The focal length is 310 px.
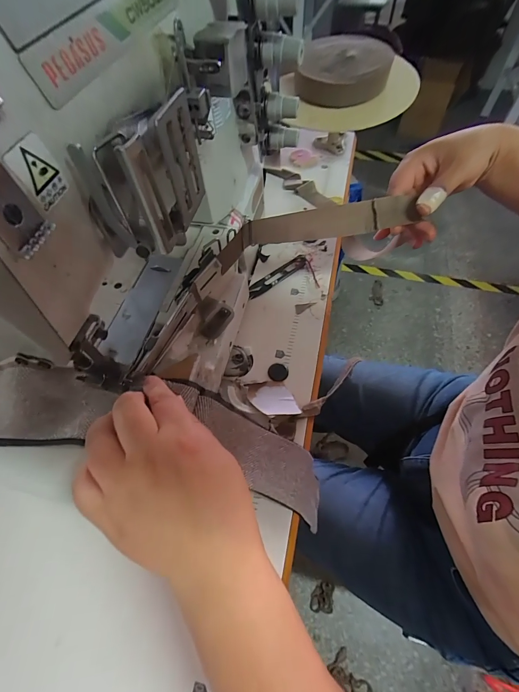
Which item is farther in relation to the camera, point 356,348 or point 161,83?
point 356,348

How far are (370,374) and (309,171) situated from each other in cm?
39.4

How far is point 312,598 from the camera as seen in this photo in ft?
2.888

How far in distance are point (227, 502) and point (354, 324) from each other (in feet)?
4.208

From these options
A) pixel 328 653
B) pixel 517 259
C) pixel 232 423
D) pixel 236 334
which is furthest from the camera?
pixel 517 259

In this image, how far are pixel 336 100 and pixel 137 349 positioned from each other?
50.4 cm

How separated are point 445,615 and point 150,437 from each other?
43.9cm

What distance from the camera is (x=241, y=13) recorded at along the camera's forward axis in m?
0.244

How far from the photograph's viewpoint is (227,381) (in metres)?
0.370

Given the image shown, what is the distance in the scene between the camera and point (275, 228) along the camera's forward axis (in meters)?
0.321

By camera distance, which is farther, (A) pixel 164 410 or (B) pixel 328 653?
(B) pixel 328 653

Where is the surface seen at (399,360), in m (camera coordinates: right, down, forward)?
(0.552, 0.056, 1.240)

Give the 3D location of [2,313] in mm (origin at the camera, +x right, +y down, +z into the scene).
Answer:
(-110, -14, 135)

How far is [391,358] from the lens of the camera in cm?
124.8

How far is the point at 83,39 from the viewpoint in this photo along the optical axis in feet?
0.462

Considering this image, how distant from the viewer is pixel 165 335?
0.902ft

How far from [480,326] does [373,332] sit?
450mm

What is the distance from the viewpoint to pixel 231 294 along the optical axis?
370 mm

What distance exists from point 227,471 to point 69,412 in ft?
0.481

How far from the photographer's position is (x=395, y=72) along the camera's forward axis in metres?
0.520

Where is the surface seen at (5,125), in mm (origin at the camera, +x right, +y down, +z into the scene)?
(-93, -80, 115)

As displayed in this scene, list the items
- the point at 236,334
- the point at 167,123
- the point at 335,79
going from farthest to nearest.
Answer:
the point at 335,79 → the point at 236,334 → the point at 167,123

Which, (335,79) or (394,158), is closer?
(335,79)
